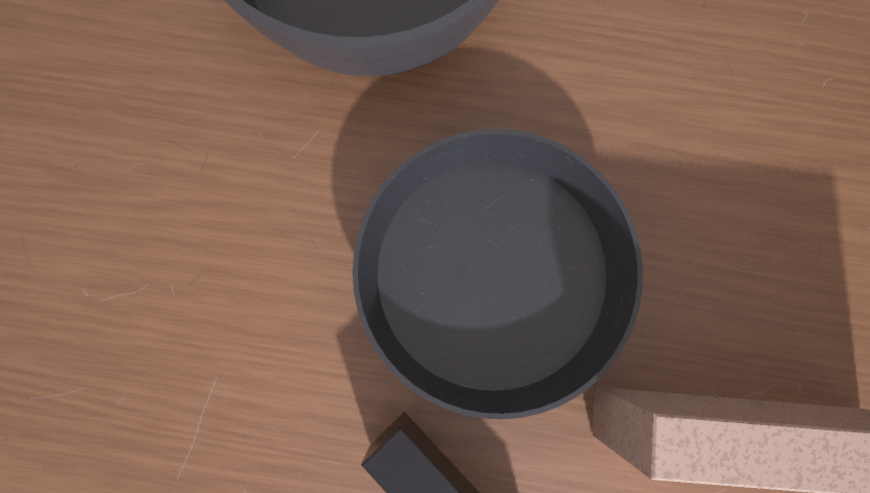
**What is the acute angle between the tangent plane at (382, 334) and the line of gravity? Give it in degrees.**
14 degrees

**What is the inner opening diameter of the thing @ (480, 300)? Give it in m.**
0.111 m

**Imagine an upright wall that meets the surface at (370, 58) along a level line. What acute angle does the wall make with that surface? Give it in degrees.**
8 degrees

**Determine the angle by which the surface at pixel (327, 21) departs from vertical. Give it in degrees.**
90 degrees

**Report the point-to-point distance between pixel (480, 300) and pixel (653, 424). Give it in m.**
0.090 m

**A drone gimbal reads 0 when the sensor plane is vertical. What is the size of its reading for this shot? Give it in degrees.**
84 degrees

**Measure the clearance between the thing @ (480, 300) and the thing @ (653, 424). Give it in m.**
0.009 m

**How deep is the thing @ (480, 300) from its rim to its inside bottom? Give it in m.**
0.023 m

